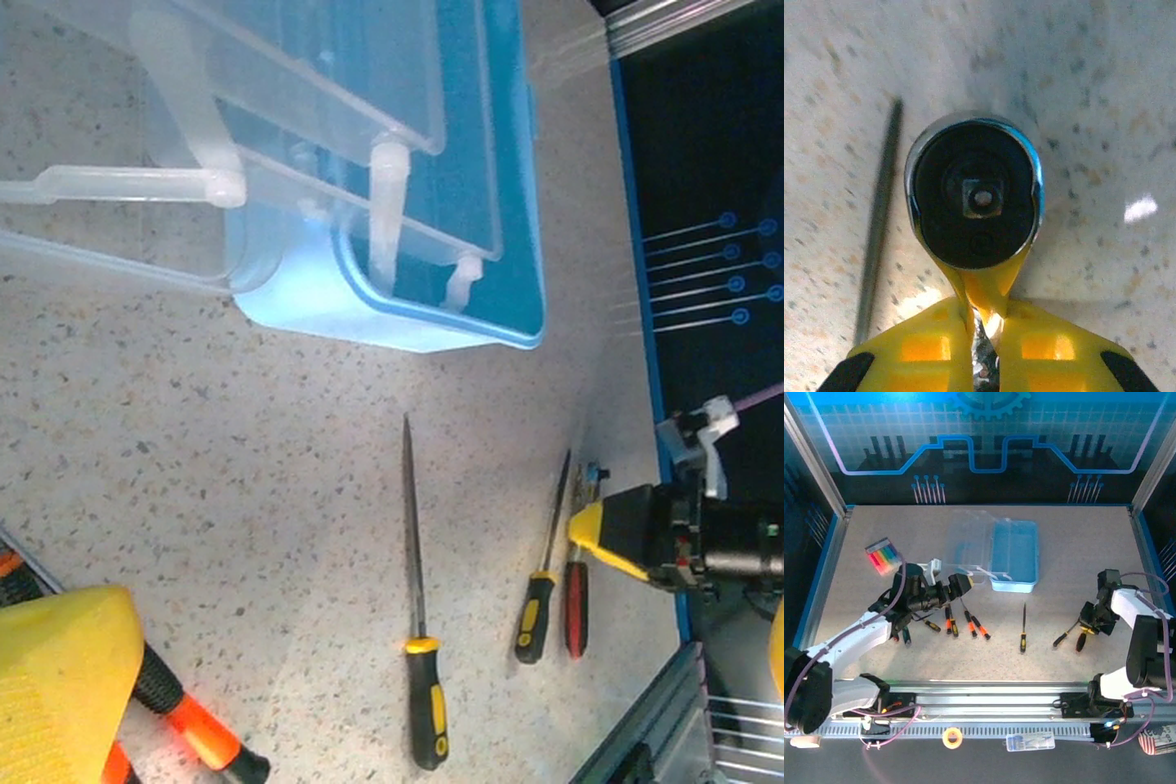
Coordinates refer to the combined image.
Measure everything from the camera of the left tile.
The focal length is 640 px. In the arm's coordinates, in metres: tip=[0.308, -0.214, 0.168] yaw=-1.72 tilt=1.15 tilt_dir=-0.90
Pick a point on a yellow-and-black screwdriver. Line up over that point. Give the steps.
Yellow-and-black screwdriver: pixel (542, 572)
Spot straight below the gripper: (14, 591)
Offset right in the picture ≈ 0.319 m
Offset up in the picture ≈ 0.002 m
Picture right, in the arm's axes = (cos(yaw), sin(yaw)) = (cos(-1.72), sin(-1.72)) = (-0.149, -0.989)
Picture up, in the arm's axes = (-sin(yaw), cos(yaw)) = (0.989, -0.149)
Move = offset right * picture right + offset up * picture up = 0.319 * (-0.149, -0.989) + 0.002 * (0.989, -0.149) = (-0.046, -0.316) m
Goal = tip + move = (0.308, -0.214) + (-0.046, -0.316) = (0.262, -0.530) m
Length of the move = sqrt((-0.046)^2 + (-0.316)^2) = 0.319 m
Lined up before moving (within 0.02 m)? 0.319 >= 0.02, so no
